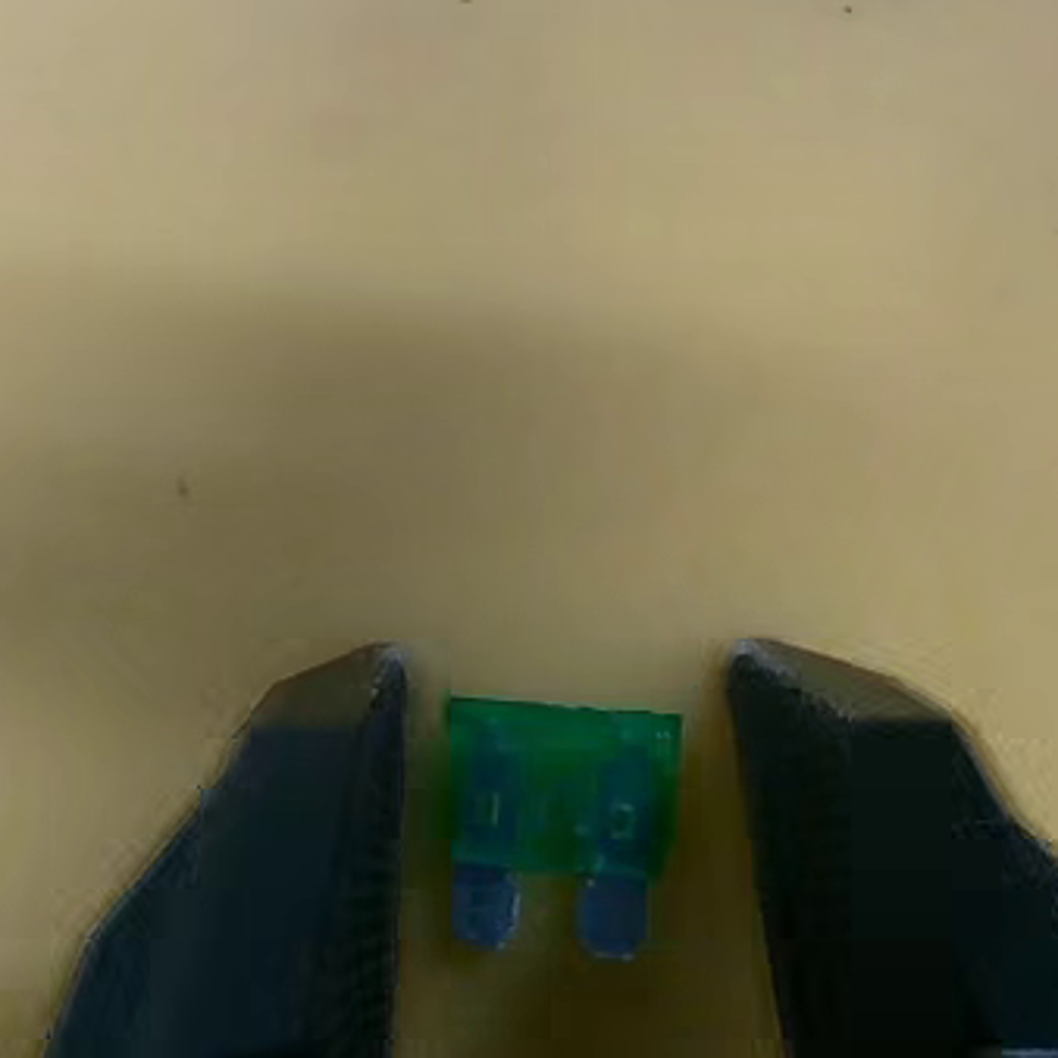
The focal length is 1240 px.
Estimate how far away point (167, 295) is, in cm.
11.7
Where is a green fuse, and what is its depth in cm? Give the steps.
Position in the image: (561, 771)
Edges: (445, 818), (670, 839)
Size in the image = sqrt((670 - 445)^2 + (839 - 818)^2) = 226 px
Real size ≈ 1.6 cm
Depth = focal length * real size / size in the image = 1240 * 1.6 / 226 = 8.8 cm
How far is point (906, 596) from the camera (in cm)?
10.1
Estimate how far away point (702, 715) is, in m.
0.10
